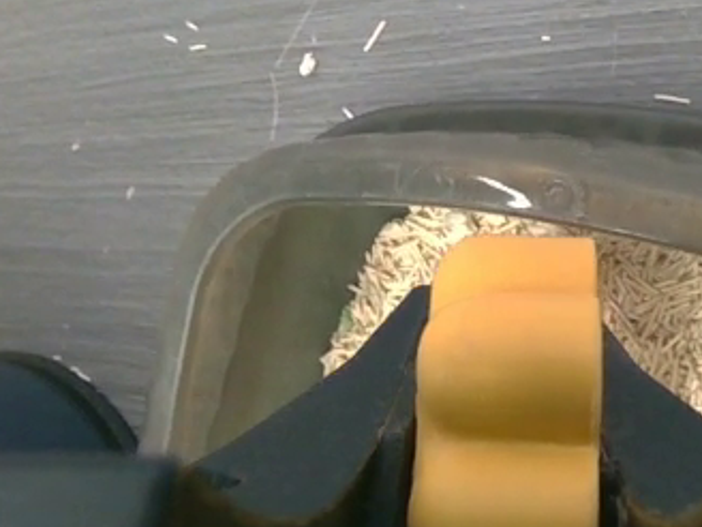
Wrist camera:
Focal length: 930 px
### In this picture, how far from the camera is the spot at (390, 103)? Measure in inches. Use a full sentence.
From the viewpoint of this photo, the spot at (390, 103) is 13.9 inches away.

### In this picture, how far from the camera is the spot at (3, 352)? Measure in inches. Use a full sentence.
From the viewpoint of this photo, the spot at (3, 352) is 18.2 inches away.

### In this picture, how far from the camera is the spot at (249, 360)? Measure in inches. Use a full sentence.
From the viewpoint of this photo, the spot at (249, 360) is 12.1 inches away.

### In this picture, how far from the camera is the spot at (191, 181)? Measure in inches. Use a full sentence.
From the viewpoint of this photo, the spot at (191, 181) is 16.1 inches away.

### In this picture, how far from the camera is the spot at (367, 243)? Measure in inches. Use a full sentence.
From the viewpoint of this photo, the spot at (367, 243) is 12.6 inches away.

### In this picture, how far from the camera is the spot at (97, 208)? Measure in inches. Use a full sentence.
From the viewpoint of this photo, the spot at (97, 208) is 17.3 inches away.

